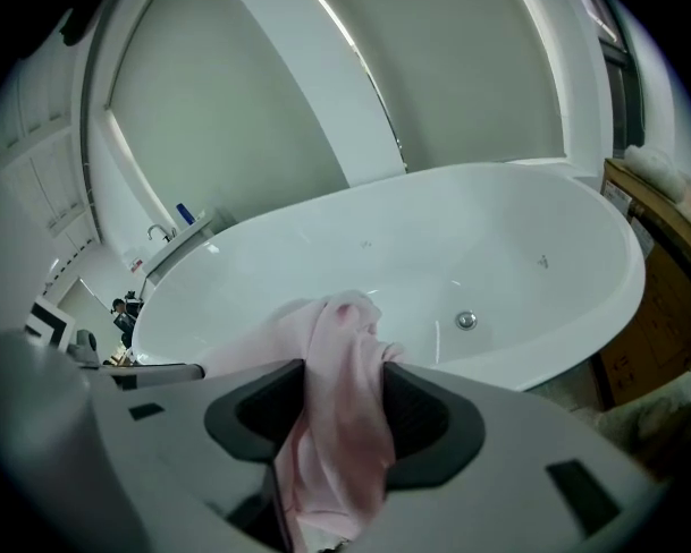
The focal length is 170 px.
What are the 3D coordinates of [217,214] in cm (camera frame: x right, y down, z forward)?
(-88.8, -43.5, 99.0)

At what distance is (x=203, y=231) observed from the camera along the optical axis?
0.82 m

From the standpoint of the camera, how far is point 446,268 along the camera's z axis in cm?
60.3

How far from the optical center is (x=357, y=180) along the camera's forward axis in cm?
57.2

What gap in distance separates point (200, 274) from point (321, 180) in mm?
701

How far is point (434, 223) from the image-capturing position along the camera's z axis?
54.7 cm

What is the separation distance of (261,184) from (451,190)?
34.42 inches

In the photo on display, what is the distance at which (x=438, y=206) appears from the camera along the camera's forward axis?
51.6 cm

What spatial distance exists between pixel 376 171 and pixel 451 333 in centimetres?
61.0

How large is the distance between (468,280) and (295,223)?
716mm

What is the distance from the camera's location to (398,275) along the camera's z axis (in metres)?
0.67

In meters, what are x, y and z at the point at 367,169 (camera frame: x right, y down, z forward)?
(0.076, -0.371, 0.538)

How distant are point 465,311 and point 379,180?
21.35 inches

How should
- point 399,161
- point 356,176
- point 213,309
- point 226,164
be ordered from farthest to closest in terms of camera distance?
1. point 226,164
2. point 213,309
3. point 356,176
4. point 399,161

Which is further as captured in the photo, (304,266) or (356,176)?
(304,266)

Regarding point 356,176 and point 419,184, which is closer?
point 419,184

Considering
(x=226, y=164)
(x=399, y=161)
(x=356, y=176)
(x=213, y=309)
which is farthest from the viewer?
(x=226, y=164)

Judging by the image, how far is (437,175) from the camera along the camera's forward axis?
1.549ft

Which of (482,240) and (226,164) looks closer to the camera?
(482,240)

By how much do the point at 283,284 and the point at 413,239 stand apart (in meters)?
0.62

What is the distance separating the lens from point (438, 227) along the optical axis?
0.55 meters

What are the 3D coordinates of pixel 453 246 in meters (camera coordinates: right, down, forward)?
(0.391, -0.110, 0.562)

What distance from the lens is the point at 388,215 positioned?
1.896ft
